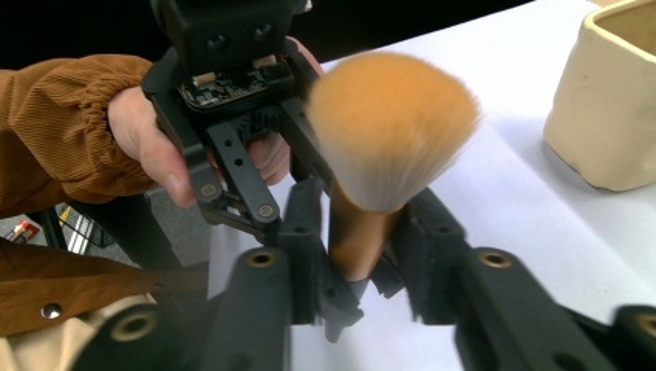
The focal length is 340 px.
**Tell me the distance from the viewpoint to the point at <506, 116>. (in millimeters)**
327 millimeters.

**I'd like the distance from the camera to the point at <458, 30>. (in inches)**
17.7 inches.

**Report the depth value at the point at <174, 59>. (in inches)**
6.0 inches.

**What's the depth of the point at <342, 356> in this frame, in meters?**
0.220 meters.

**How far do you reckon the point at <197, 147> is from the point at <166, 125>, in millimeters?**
21 millimeters.

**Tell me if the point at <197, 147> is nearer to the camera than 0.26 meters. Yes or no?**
Yes.

